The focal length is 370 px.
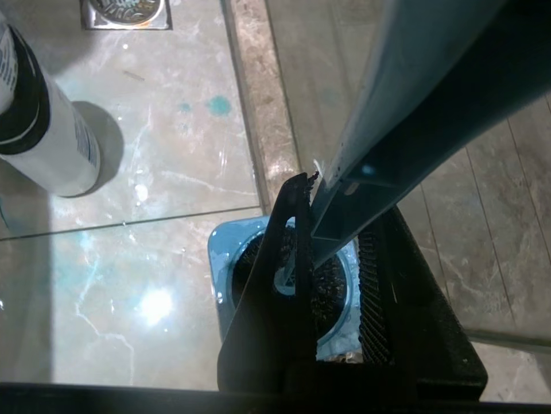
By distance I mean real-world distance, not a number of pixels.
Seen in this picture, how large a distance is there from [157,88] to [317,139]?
0.194m

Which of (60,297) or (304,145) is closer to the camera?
(60,297)

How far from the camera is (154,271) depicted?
0.388 meters

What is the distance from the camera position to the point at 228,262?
246 mm

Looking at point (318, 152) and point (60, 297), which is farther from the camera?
point (318, 152)

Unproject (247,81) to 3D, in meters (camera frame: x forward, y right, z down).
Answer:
(0.415, -0.031, -0.139)

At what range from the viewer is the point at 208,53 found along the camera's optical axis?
0.454 meters

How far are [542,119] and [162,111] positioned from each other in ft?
1.753

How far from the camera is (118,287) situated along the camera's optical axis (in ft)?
1.243

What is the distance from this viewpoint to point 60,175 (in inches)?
12.86

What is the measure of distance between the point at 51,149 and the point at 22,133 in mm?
37

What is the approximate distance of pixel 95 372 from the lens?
35.9cm

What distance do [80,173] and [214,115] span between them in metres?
0.160

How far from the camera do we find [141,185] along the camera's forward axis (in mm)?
404

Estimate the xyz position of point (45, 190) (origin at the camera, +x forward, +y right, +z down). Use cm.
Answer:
(37.4, -22.5, -1.6)

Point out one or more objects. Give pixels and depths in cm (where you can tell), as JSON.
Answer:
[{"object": "floor drain", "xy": [126, 11]}, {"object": "black band", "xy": [14, 114]}, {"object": "toilet brush", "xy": [388, 114]}, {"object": "light-blue brush holder", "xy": [227, 253], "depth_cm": 24.7}]

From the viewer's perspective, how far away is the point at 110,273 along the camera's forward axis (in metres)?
0.380

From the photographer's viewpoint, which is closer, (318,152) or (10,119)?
(10,119)
